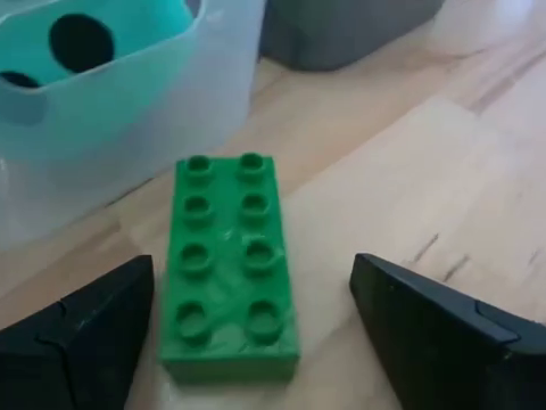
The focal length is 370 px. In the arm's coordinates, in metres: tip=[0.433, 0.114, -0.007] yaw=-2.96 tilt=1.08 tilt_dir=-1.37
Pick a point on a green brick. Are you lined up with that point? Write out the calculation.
Green brick: pixel (226, 268)
Going straight down, the gripper lands at: (260, 272)
Error right in the picture ≈ -0.010 m
Error up in the picture ≈ -0.009 m
Picture right, in the arm's axes = (cos(yaw), sin(yaw)) = (cos(-2.96), sin(-2.96)) = (-0.984, -0.181)
Picture up, in the arm's axes = (-sin(yaw), cos(yaw)) = (0.181, -0.984)
Move = error right * picture right + error up * picture up = -0.010 * (-0.984, -0.181) + (-0.009) * (0.181, -0.984) = (0.008, 0.011) m
New position = tip + move = (0.433, 0.114) + (0.008, 0.011) = (0.441, 0.125) m
Distance to move = sqrt(0.008^2 + 0.011^2) = 0.014 m
Lined up (within 0.02 m)? 0.014 < 0.02, so yes
